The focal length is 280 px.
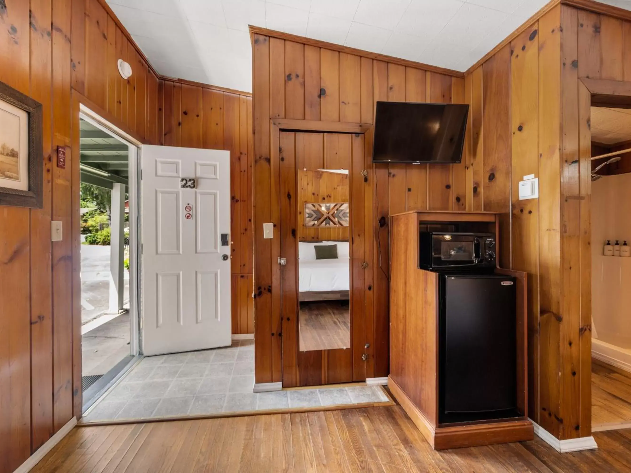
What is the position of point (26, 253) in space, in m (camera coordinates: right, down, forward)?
(-1.45, 0.08, 1.31)

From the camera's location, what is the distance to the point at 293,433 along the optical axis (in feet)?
5.40

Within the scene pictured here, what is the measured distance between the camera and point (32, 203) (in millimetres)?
1325

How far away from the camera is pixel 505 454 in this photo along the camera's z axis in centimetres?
156

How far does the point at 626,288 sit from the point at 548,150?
7.17ft

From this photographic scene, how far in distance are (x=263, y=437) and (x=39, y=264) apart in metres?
1.56

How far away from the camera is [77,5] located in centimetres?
166

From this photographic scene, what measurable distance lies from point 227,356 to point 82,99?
231 centimetres

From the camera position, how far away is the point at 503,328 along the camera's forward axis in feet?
5.60

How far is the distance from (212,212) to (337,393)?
195 cm

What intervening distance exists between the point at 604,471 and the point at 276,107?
2.84m

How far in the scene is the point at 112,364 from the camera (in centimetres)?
245

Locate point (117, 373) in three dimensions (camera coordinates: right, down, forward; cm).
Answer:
(-164, 113, 219)

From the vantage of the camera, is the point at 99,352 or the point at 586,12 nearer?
the point at 586,12

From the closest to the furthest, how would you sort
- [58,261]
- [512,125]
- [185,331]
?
[58,261] < [512,125] < [185,331]

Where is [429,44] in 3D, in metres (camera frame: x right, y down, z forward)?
(0.81, -1.38, 2.04)

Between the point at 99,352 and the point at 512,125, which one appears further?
the point at 99,352

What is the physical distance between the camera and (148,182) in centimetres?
252

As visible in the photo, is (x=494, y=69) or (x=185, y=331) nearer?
(x=494, y=69)

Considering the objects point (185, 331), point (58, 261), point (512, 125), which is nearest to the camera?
point (58, 261)

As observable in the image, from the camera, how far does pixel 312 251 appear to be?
2.16m

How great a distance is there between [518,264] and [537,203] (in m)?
0.40

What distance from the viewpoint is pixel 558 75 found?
1629 mm
